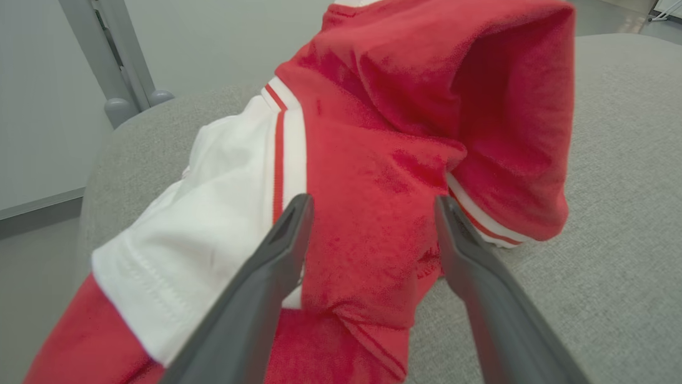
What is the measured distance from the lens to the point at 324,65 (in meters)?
0.161

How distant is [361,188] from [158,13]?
545 millimetres

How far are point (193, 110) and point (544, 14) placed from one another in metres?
0.288

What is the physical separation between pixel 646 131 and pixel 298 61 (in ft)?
1.098

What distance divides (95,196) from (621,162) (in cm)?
42.1

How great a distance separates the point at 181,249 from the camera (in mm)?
112

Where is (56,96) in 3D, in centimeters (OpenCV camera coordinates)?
(-45.2, -15.2, 49.0)

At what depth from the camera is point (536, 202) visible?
12.4 centimetres

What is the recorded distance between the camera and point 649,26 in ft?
7.261

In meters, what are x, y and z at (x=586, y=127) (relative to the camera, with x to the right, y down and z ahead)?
(0.231, -0.061, 0.269)

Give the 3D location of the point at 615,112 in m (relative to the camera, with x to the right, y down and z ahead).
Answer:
(0.288, -0.083, 0.295)

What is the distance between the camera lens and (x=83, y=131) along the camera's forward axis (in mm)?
541

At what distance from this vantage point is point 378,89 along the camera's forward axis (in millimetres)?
122

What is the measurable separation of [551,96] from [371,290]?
94mm

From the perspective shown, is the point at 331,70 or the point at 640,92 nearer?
the point at 331,70

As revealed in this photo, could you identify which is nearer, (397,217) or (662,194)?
(397,217)

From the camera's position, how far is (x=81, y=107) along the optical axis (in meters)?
0.518

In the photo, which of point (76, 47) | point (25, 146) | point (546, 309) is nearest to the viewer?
point (546, 309)

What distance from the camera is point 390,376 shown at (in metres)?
0.111

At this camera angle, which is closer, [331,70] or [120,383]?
[120,383]

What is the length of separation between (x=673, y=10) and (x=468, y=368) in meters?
3.961

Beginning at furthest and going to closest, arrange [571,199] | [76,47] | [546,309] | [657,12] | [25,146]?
[657,12] → [25,146] → [76,47] → [571,199] → [546,309]

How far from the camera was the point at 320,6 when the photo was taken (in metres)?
0.575
